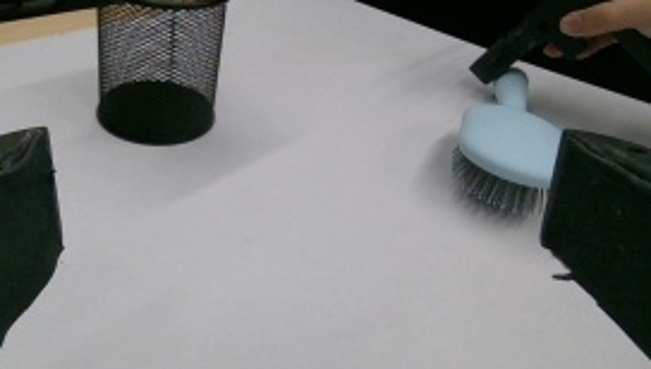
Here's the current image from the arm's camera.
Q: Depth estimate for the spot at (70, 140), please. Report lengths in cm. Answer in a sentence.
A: The distance between the lens and the spot at (70, 140) is 31.6 centimetres.
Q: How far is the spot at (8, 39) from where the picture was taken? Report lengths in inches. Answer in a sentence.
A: In camera coordinates, the spot at (8, 39) has a depth of 17.2 inches.
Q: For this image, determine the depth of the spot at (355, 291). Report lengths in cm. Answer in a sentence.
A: In this image, the depth of the spot at (355, 291) is roughly 26.7 centimetres.
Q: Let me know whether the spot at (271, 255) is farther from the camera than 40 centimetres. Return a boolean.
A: false
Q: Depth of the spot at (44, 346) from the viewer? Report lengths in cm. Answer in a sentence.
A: The spot at (44, 346) sits 20.2 centimetres from the camera.
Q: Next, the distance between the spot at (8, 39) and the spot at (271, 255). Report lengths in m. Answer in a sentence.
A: The spot at (8, 39) and the spot at (271, 255) are 0.352 metres apart.
